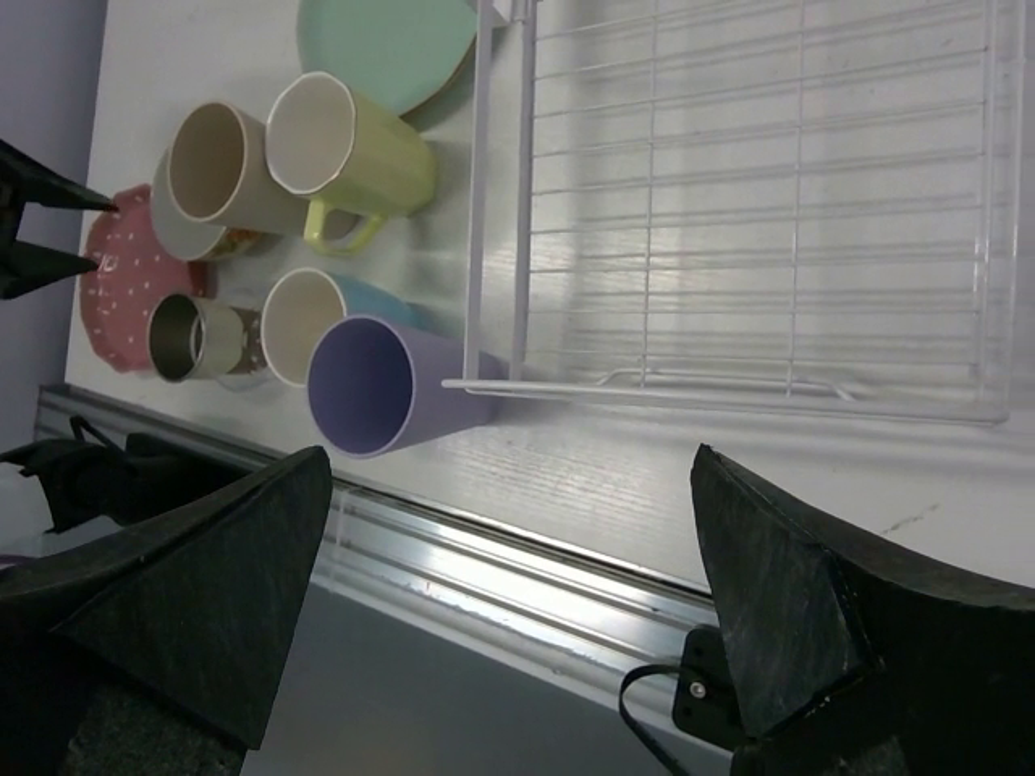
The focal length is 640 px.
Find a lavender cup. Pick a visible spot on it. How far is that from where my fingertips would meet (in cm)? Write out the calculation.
Where the fingertips would meet: at (507, 463), depth ≈ 14.9 cm
Lavender cup: at (379, 400), depth ≈ 43.5 cm
Ahead = object depth − fingertip depth = 43.5 − 14.9 = 28.6 cm
Right of the fingertips ≈ -9.8 cm
Down from the fingertips ≈ -0.8 cm
Distance = √(ahead² + right² + down²) = √(28.6² + (-9.8)² + (-0.8)²) = 30.2 cm
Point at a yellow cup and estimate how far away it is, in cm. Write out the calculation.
Location: (358, 149)
Opposite edges: (289, 190), (397, 118)
Apparent size = √((397 − 289)² + (190 − 118)²) = 130 px
Actual size ≈ 9.1 cm
Distance from the camera = focal length × actual size ÷ apparent size = 640 × 9.1 ÷ 130 = 44.8 cm
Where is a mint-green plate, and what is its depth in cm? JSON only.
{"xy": [397, 49], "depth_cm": 52.6}
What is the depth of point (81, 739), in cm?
7.1
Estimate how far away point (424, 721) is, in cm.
51.0
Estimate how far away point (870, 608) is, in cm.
7.1
